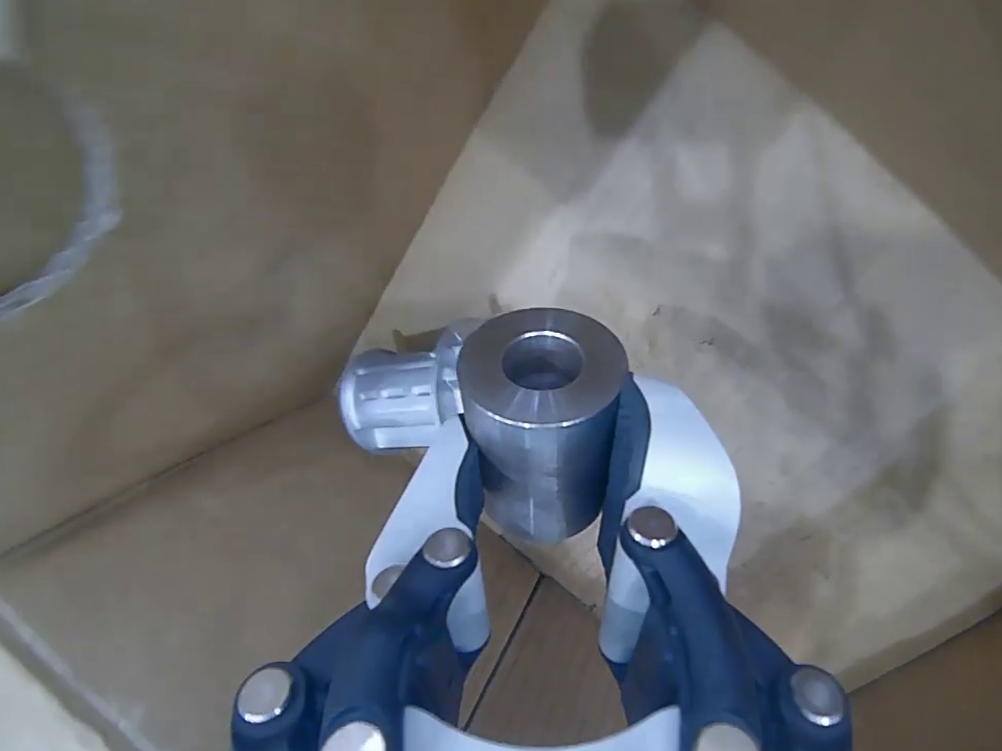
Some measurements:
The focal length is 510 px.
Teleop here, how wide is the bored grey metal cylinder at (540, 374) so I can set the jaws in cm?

Looks like 3.3 centimeters.

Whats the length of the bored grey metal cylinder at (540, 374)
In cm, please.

I make the bored grey metal cylinder at (540, 374) about 5.7 centimeters.

